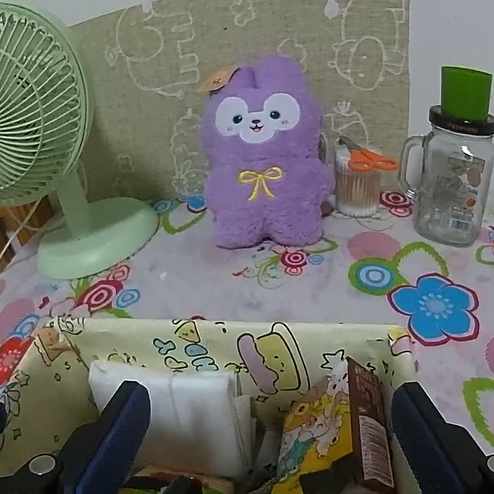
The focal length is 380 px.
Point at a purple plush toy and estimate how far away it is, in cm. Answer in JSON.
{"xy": [267, 162], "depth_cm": 36.9}
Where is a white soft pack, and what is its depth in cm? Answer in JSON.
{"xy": [187, 420], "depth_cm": 18.2}
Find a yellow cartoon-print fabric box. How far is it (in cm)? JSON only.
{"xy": [212, 343], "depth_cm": 18.5}
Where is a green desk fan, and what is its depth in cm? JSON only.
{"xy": [3, 125], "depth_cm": 24.7}
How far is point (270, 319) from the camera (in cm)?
32.5
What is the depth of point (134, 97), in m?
0.445
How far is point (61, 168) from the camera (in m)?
0.316
